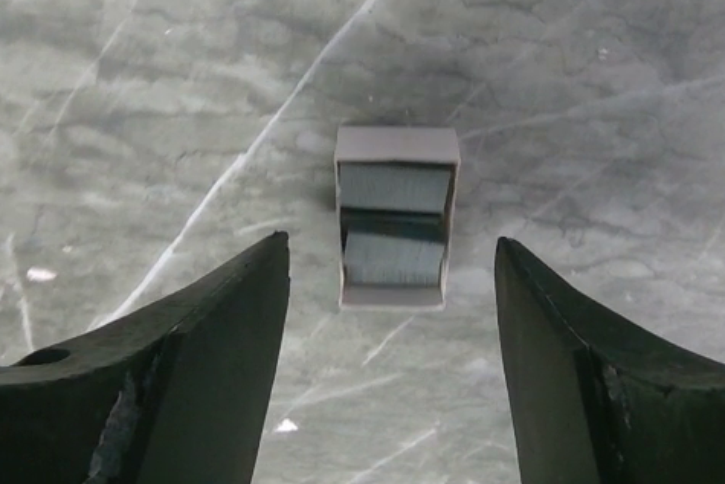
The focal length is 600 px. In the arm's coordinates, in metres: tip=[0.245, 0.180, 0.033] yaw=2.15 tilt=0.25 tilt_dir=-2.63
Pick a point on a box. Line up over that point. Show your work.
Box: at (394, 171)
Where the gripper would land: (390, 232)
Offset right in the picture ≈ 0.002 m
Offset up in the picture ≈ 0.019 m
Picture right, in the arm's axes = (cos(yaw), sin(yaw)) = (cos(2.15), sin(2.15)) = (-0.547, 0.837)
Picture up, in the arm's axes = (-sin(yaw), cos(yaw)) = (-0.837, -0.547)
Move = offset right × picture right + offset up × picture up = 0.002 × (-0.547, 0.837) + 0.019 × (-0.837, -0.547) = (-0.017, -0.009) m
Goal = tip + move = (0.245, 0.180) + (-0.017, -0.009) = (0.228, 0.171) m
Distance to move = √((-0.017)² + (-0.009)²) = 0.019 m
Lined up already (within 0.02 m)? 0.019 < 0.02, so yes
